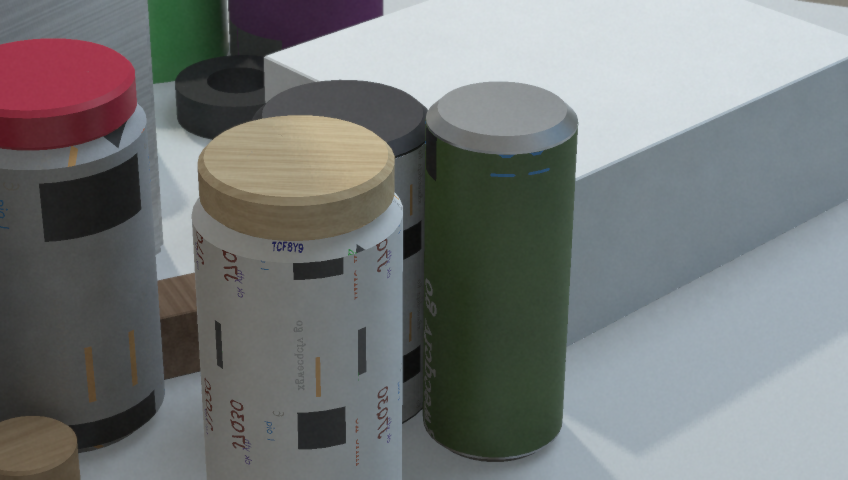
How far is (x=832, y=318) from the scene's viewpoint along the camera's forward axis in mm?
796

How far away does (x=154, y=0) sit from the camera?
3.208 feet

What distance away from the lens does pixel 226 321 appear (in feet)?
1.94

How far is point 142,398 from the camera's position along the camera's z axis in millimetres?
707

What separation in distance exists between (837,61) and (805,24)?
1.68 inches

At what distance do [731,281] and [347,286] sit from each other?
0.29 m

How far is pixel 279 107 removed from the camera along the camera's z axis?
686 millimetres

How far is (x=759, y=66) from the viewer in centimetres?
83.4

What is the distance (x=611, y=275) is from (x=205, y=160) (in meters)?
0.24

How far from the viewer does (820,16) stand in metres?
1.09

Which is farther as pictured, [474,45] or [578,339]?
[474,45]

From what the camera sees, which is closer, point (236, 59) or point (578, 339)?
point (578, 339)

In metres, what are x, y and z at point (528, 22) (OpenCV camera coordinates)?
(0.048, -0.100, 0.876)

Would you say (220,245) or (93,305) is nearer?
(220,245)

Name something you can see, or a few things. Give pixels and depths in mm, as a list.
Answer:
- can (497, 268): 659 mm

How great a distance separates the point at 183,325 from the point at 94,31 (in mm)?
125

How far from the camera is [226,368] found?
60.2 cm

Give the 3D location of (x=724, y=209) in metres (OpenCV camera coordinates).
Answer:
(0.129, -0.013, 0.818)
